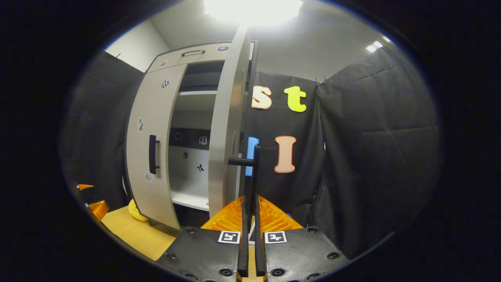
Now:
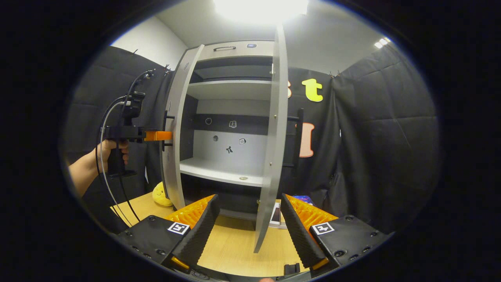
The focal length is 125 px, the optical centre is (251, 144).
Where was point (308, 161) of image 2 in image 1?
[290, 177]
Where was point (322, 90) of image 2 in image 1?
[306, 98]
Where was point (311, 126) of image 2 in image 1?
[293, 139]
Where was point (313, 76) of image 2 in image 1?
[297, 83]
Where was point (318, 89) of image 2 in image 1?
[301, 98]
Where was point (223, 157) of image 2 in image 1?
[193, 176]
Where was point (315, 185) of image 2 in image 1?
[298, 200]
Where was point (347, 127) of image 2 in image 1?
[332, 140]
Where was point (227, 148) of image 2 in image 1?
[198, 166]
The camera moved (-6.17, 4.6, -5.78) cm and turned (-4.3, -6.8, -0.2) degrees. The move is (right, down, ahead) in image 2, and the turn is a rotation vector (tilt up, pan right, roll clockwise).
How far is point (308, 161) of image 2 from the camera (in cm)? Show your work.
Same point in image 1: (290, 177)
Lens distortion: too large to triangulate
Estimated depth ≈ 77.9 cm
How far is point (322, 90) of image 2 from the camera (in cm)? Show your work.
Same point in image 1: (306, 98)
Lens distortion: too large to triangulate
Estimated depth ≈ 74.2 cm
